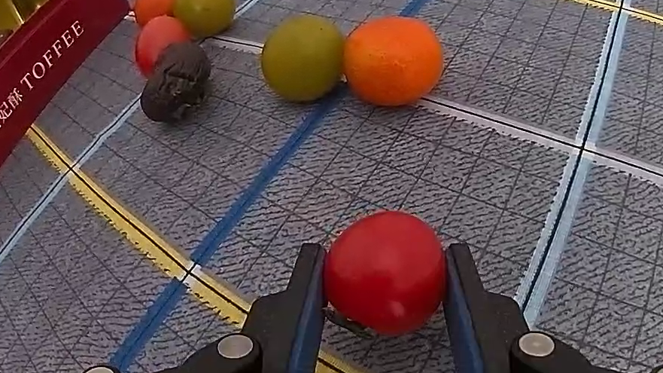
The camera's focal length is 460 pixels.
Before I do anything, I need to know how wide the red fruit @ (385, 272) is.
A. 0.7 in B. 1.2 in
B
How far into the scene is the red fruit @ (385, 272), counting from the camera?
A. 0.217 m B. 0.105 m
B
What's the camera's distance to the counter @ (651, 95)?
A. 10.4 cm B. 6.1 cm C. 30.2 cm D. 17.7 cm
D
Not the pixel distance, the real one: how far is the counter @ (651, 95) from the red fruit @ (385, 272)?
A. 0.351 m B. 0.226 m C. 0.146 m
C
